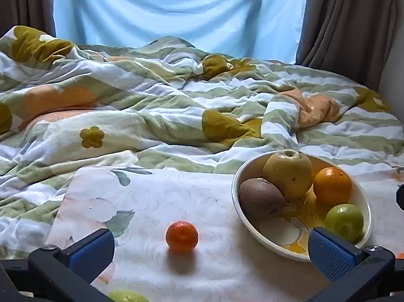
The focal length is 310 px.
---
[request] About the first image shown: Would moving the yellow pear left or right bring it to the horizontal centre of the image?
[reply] left
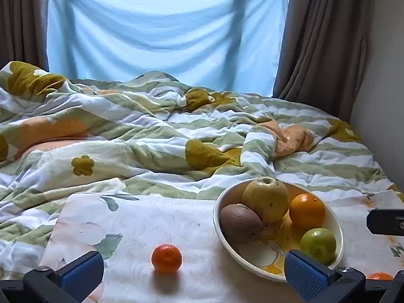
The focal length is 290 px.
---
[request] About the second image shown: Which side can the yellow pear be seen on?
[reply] right
